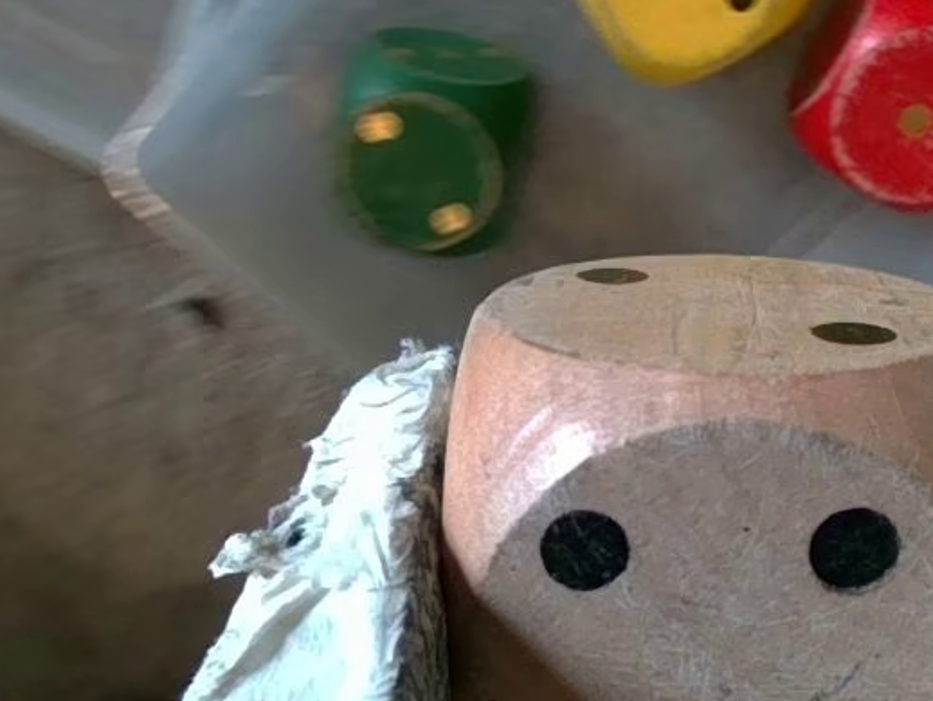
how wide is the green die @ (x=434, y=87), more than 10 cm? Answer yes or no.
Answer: No
